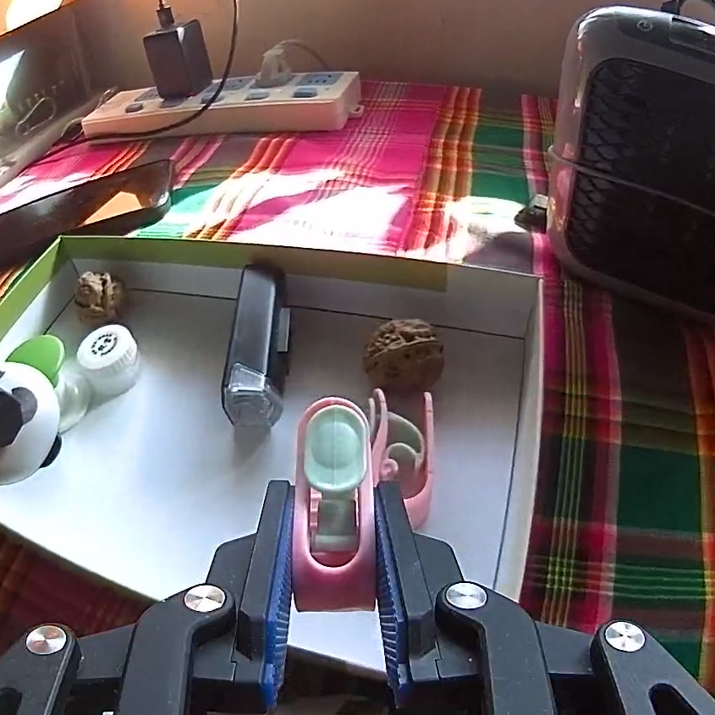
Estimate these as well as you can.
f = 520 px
**Question:** If objects are stored in an array ordered by image column, with index 0 at the left, which gets the last index: the white cap at pixel (107, 354) or the walnut at pixel (404, 354)? Answer in JSON.
**Answer:** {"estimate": "the walnut"}

**Question:** To bring the walnut at pixel (404, 354) into the middle of the view after focusing on the white cap at pixel (107, 354), should I tell the operator to pan right or left? Answer in JSON.
**Answer:** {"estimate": "right"}

